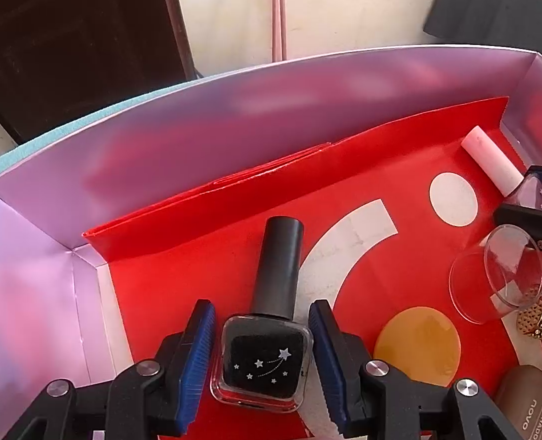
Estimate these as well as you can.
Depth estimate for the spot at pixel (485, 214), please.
14.0 centimeters

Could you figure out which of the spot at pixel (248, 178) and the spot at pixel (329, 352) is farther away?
The spot at pixel (248, 178)

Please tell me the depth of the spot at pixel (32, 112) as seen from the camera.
77.7 centimeters

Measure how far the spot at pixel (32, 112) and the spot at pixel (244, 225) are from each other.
109.3 centimeters

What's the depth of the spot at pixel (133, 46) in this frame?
64.4 centimeters

